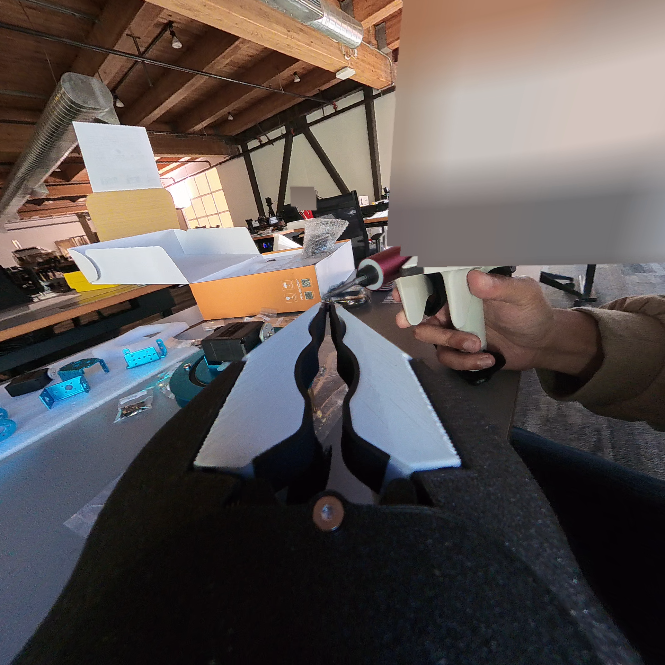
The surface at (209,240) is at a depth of 90 centimetres.
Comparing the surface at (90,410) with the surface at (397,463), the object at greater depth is the surface at (90,410).
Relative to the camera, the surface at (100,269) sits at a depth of 64 centimetres.
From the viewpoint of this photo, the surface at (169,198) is 128 centimetres away.
